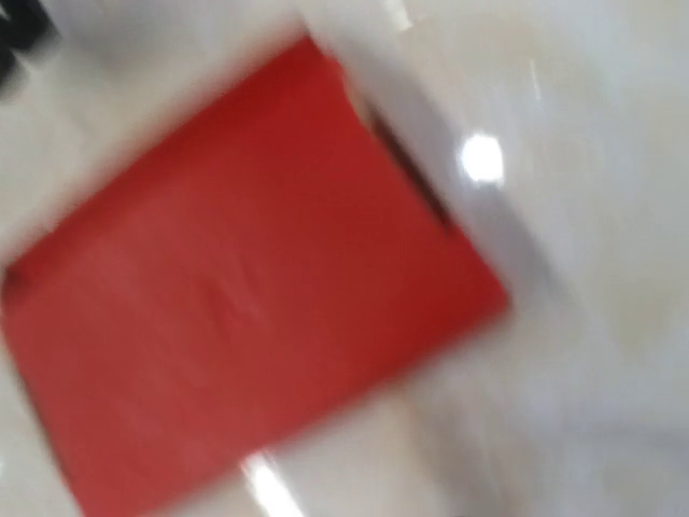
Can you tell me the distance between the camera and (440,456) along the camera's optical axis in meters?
0.138

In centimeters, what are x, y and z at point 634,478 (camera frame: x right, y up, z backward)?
(7.5, -5.6, -12.4)

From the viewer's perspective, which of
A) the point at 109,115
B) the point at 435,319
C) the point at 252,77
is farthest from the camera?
the point at 109,115

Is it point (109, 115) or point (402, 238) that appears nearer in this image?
point (402, 238)

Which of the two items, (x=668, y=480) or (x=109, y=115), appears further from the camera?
(x=109, y=115)

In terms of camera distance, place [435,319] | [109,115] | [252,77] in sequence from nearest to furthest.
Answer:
[435,319]
[252,77]
[109,115]

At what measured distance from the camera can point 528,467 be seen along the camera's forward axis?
0.132m

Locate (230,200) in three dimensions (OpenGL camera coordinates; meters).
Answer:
(-0.027, 0.015, -0.136)

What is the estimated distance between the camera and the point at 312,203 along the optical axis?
130mm

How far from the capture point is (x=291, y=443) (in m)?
0.125

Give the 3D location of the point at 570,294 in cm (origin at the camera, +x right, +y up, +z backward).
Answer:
(5.9, -0.9, -13.4)

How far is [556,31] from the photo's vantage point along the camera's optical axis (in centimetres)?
14.3

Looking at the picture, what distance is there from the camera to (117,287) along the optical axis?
0.467ft

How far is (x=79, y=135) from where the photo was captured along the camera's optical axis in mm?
180

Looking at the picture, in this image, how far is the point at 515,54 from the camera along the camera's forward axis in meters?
0.145

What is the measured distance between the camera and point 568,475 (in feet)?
0.423

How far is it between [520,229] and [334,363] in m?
0.060

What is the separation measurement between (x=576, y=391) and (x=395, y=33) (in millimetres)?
112

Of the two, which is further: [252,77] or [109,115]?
[109,115]

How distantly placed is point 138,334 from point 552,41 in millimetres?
139

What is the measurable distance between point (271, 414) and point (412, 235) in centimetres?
5.3

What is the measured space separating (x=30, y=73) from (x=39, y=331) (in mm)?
108

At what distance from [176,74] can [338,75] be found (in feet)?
0.221
